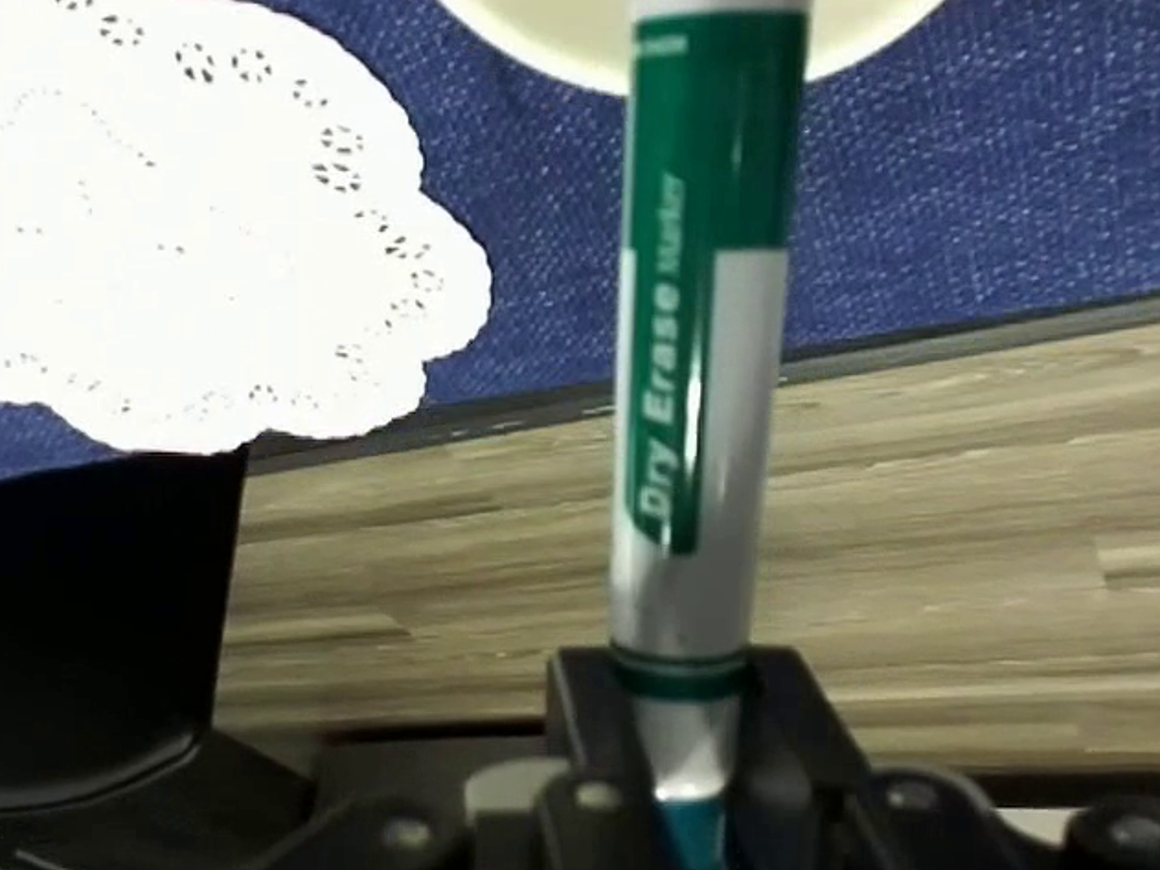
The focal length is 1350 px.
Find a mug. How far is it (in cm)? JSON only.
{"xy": [508, 2], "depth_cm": 23.8}
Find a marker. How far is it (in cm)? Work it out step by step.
Position in the image: (703, 331)
Opposite edges: (615, 398), (770, 413)
Apparent size = sqrt((770 - 615)^2 + (413 - 398)^2) = 156 px
Real size ≈ 1.6 cm
Depth = focal length * real size / apparent size = 1350 * 1.6 / 156 = 13.8 cm
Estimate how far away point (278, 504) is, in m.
2.122
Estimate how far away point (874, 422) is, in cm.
169.7
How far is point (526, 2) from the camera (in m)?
0.238
